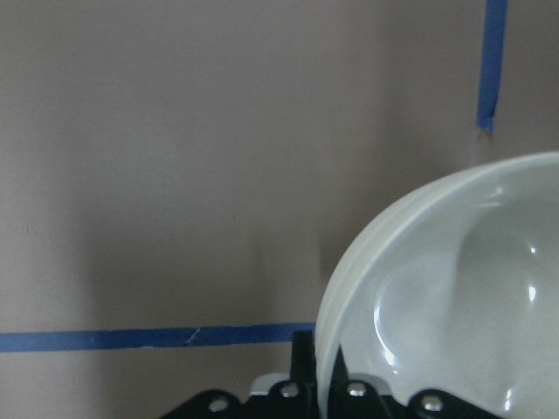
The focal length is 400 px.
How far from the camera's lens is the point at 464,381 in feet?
0.65

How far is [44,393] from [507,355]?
229 mm

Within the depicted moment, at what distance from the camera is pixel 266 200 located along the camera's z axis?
0.19 metres

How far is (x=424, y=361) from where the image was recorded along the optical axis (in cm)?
20.0

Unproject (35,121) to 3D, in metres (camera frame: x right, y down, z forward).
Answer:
(-0.108, -0.039, 0.177)

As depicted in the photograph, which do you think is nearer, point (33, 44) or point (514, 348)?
point (33, 44)

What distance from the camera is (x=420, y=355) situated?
0.657ft

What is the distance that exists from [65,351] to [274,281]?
0.11 m

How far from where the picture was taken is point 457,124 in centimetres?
18.8

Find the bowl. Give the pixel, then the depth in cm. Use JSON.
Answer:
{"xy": [454, 297], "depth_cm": 20.1}

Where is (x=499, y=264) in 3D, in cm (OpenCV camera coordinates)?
(10.6, 2.6, 19.7)

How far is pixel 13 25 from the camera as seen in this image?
0.17 m

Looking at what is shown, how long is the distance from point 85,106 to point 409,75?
0.474 feet

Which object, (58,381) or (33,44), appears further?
(58,381)

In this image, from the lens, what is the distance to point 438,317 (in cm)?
20.1

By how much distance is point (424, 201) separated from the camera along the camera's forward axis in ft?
0.52

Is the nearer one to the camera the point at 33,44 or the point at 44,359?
the point at 33,44

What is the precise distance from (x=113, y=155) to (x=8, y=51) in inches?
2.37
